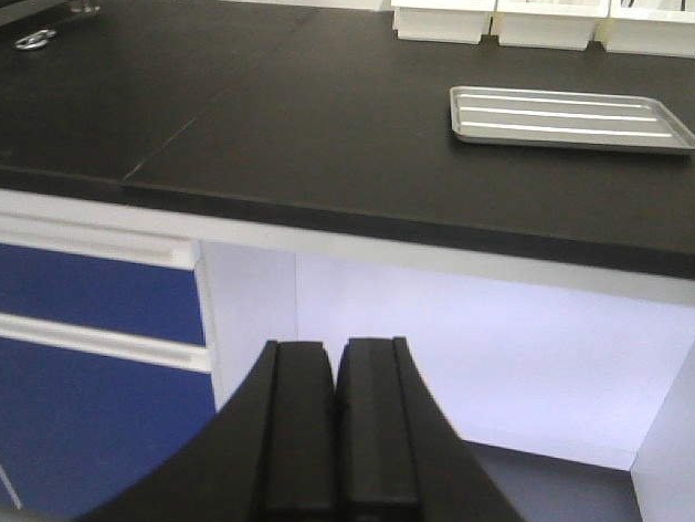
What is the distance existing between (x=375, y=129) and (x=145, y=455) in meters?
0.534

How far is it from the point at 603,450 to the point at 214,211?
3.189 feet

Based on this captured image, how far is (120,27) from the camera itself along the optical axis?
3.013 ft

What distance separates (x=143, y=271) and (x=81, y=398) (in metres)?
0.250

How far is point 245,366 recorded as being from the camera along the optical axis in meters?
0.750

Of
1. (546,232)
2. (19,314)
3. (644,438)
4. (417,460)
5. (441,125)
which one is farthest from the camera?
(644,438)

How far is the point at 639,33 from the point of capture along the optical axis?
0.799 metres

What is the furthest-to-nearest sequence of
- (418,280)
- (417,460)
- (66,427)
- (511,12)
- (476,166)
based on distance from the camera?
(418,280)
(511,12)
(66,427)
(476,166)
(417,460)

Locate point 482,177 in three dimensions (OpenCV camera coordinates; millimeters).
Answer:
(123, -76, 498)

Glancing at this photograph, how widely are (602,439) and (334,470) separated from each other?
1.164 m

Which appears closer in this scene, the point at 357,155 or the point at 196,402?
the point at 357,155

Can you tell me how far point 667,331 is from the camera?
917 mm

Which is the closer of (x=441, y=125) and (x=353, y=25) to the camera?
(x=441, y=125)

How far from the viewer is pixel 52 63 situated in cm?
73.4

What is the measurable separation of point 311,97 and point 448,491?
2.056ft

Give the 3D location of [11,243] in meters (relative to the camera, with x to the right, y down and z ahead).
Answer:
(-0.364, -0.019, 0.589)

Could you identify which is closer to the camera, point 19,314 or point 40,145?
point 40,145

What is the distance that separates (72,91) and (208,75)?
6.56 inches

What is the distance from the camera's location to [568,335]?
96.4 cm

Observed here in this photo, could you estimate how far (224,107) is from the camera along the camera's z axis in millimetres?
622

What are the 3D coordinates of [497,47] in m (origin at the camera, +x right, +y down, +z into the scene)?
(0.235, -0.334, 0.850)

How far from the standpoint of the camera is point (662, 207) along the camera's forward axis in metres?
0.465

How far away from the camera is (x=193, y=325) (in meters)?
0.605
